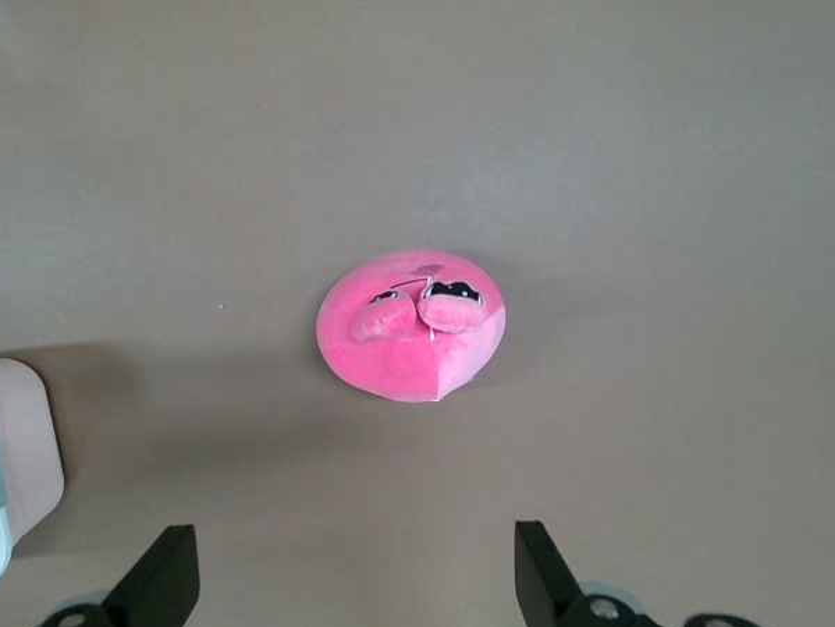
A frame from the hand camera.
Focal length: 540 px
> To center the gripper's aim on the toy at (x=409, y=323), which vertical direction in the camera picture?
up
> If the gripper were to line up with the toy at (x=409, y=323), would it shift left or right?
right
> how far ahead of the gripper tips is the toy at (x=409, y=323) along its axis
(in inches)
10.8
